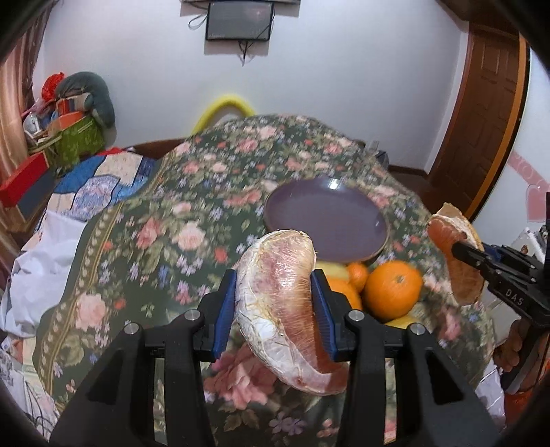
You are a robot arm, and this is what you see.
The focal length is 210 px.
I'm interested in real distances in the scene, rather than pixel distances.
### Estimate the distance that separates pixel (431, 258) and pixel (351, 86). Roughly is fine.
150 cm

### Please determine whether pixel (351, 86) is closer to the camera than pixel (381, 282). Return a boolean.
false

### Let me know whether pixel (292, 83) is farther from the camera than 60 cm. Return a boolean.
true

### How far away does pixel (431, 258) sit from the point where this was shot? Roughly is fine.
28 cm

### Say the depth of pixel (160, 299). Roughly is fine.
18 cm

### For this image, determine the depth of pixel (349, 154). Roughly is fine.
56 cm

### Estimate the camera's range to pixel (230, 157). Roughly is fine.
53 cm

